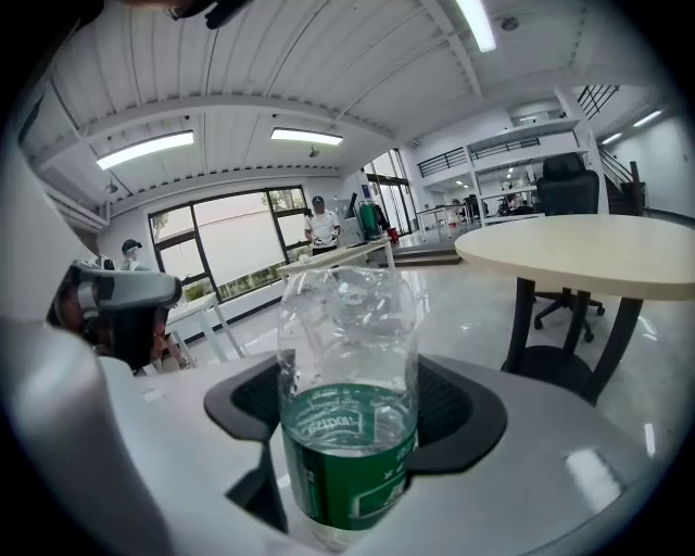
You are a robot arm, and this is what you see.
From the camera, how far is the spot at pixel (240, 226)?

Approx. 3.11 metres.

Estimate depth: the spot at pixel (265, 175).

Approx. 3.00 metres.

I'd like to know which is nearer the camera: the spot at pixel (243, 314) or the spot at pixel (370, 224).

The spot at pixel (243, 314).

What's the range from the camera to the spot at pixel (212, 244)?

Approx. 2.72 metres.

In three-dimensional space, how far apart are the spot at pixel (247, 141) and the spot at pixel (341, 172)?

Approx. 2.83 metres.

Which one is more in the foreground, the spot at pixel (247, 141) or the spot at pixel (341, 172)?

The spot at pixel (247, 141).

